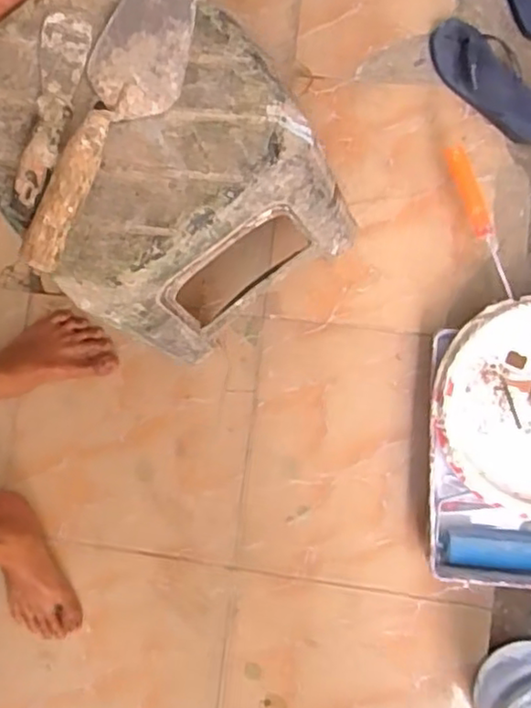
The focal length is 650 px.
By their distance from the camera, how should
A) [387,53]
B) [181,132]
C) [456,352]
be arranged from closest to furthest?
[181,132], [456,352], [387,53]

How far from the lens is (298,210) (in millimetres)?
688

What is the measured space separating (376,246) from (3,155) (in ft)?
2.05

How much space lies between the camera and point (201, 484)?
1.07 meters

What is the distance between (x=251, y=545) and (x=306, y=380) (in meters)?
0.28

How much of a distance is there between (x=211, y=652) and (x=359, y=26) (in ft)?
3.43

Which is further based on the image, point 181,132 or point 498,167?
point 498,167

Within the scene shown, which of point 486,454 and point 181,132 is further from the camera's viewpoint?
point 486,454

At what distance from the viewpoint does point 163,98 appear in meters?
0.56

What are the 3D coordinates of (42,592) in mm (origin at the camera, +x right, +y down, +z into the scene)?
(-354, 376, 1058)

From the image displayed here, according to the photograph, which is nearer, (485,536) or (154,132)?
(154,132)

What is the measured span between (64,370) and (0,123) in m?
0.55

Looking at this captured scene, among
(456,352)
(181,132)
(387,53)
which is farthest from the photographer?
(387,53)

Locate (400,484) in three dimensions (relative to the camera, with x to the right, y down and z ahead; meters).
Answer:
(0.211, 0.203, 1.038)

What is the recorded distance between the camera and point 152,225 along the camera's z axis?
0.56 metres

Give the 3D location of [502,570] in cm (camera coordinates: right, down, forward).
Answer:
(34.6, 31.5, 98.1)

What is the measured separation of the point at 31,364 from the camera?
1.04m

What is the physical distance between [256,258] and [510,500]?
0.53m

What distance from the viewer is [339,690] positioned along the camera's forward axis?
104.5 cm

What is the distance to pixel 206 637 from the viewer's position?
3.504 ft

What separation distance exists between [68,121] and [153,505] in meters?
0.68

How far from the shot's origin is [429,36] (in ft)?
3.35

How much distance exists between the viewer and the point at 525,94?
1001 mm
